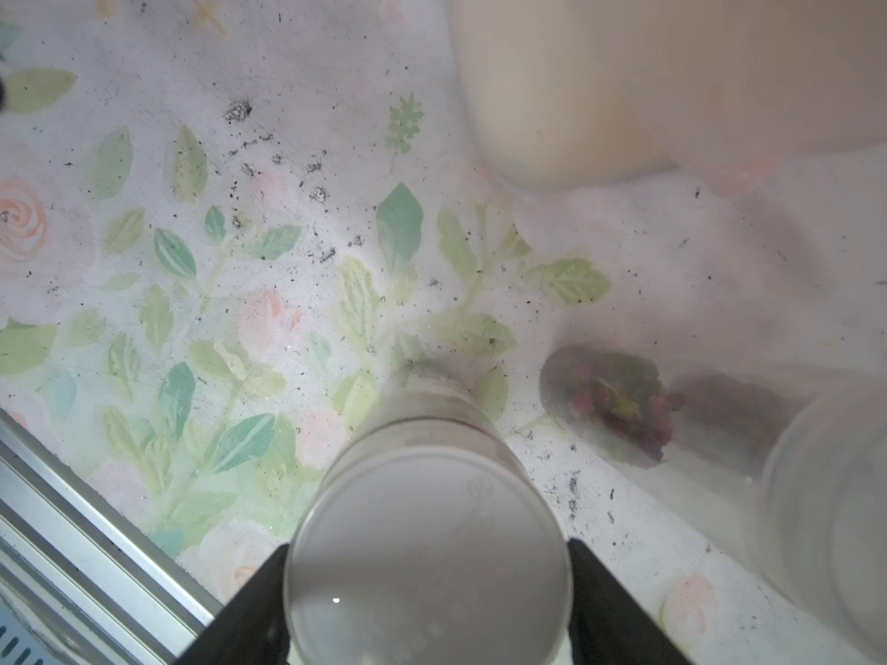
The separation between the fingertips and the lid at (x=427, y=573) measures 1.3 centimetres.
